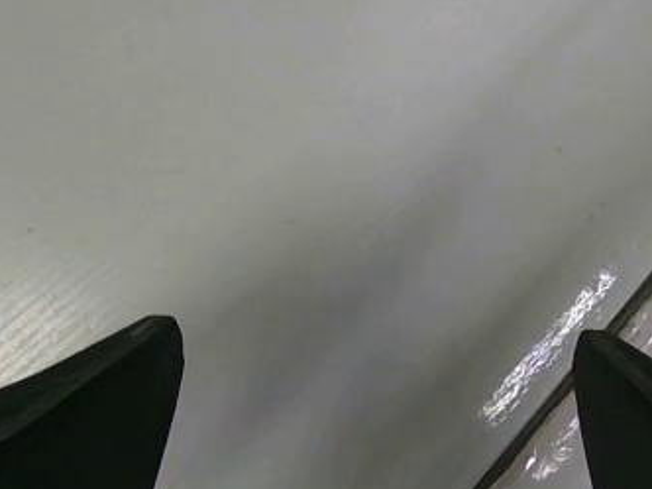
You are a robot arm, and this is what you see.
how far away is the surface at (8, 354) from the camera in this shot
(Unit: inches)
9
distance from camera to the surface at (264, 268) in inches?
10
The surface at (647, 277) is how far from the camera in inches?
11
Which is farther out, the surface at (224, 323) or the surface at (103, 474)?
surface at (224, 323)
